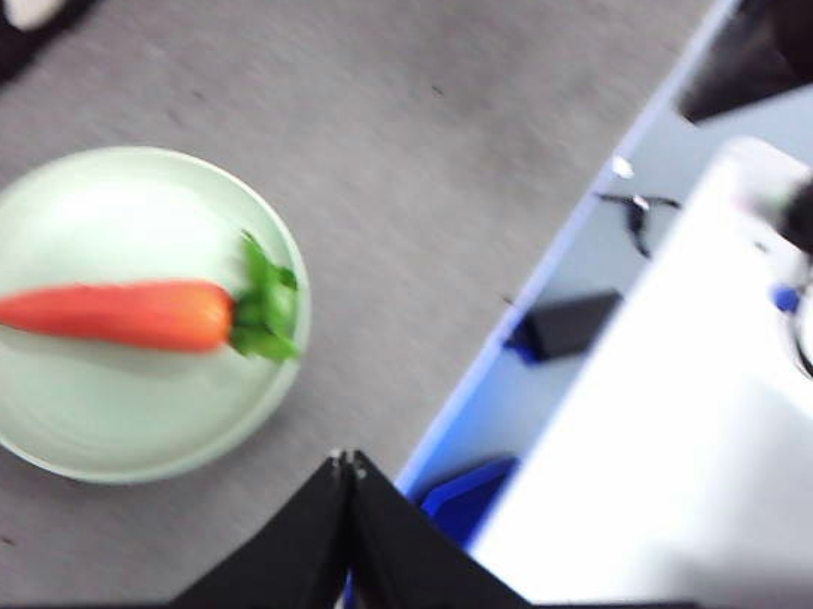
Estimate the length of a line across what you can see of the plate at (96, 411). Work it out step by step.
True size ~ 20.3 cm
Edges: (123, 148), (123, 481)
Apparent size = 481 - 148 = 333 px
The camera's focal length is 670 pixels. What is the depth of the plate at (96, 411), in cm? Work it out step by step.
Depth = focal length * true size / apparent size = 670 * 20.3 / 333 = 40.8 cm
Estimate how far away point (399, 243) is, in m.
0.44
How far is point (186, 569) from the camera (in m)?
0.36
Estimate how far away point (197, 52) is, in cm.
47.9
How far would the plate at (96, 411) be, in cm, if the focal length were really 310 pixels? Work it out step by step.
Depth = focal length * true size / apparent size = 310 * 20.3 / 333 = 18.9 cm
